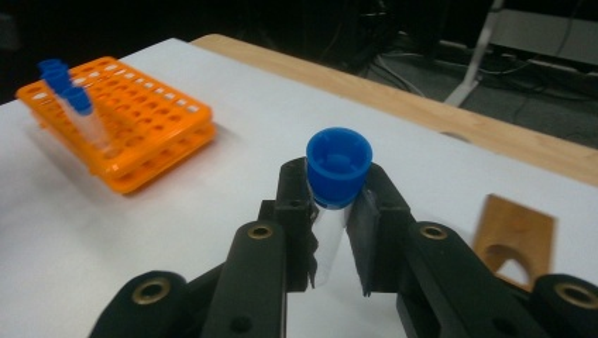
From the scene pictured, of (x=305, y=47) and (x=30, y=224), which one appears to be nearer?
(x=30, y=224)

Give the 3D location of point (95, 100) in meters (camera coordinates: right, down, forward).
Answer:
(-0.237, -0.081, 0.355)

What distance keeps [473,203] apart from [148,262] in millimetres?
292

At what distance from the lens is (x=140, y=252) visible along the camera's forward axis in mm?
261

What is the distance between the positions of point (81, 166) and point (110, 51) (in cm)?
93.0

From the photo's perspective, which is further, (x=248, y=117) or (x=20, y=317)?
(x=248, y=117)

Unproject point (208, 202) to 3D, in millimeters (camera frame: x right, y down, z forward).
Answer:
(-88, 32, 298)

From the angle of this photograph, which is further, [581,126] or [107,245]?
[581,126]

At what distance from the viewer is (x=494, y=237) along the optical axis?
15.9cm

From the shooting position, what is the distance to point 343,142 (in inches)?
3.25

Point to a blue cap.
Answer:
(339, 164)

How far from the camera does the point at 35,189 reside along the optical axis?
0.32m

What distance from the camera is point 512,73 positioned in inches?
64.11

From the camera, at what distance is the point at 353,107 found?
40.2cm

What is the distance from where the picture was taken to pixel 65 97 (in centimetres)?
23.3

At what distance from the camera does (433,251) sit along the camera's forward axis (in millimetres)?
65

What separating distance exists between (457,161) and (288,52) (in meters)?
1.38

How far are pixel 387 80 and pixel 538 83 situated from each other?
0.75 meters
